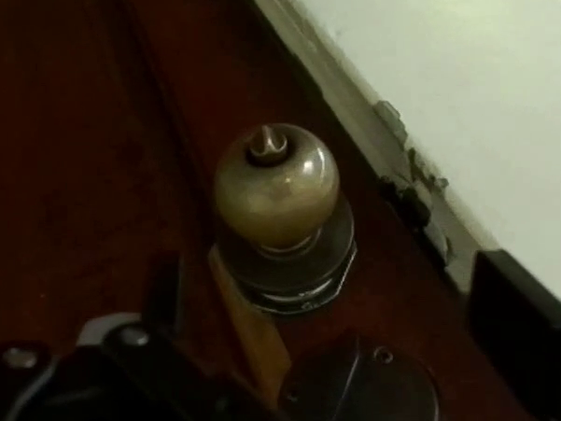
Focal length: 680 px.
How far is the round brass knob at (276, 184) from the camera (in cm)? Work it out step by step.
Actual span ≈ 5.2 cm
Edges: (233, 228), (320, 141)
Apparent span = sqrt((320 - 233)^2 + (228 - 141)^2) = 123 px
Distance from the camera = focal length * actual span / apparent span = 680 * 5.2 / 123 = 28.7 cm
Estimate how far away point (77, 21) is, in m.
0.554
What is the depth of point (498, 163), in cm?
30.0
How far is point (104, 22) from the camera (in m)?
0.541
